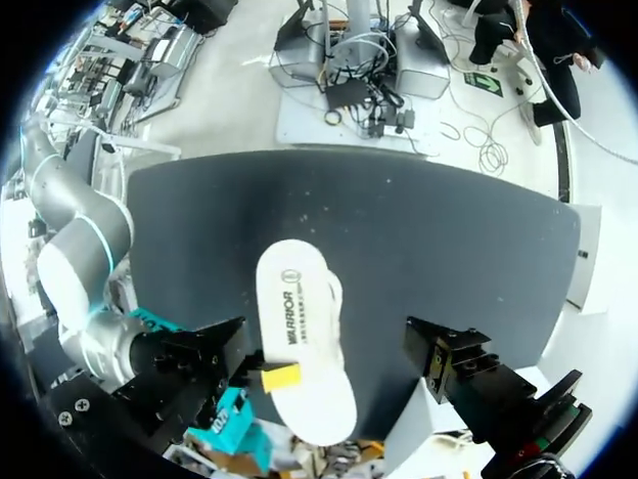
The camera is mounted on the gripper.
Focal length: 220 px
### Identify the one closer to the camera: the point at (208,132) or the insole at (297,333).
the insole at (297,333)

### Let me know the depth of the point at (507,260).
roughly 10.7 inches

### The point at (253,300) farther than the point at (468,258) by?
roughly 3.5 inches

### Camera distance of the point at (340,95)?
roughly 33.4 inches

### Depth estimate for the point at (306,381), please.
roughly 7.1 inches

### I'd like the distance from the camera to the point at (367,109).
roughly 33.6 inches

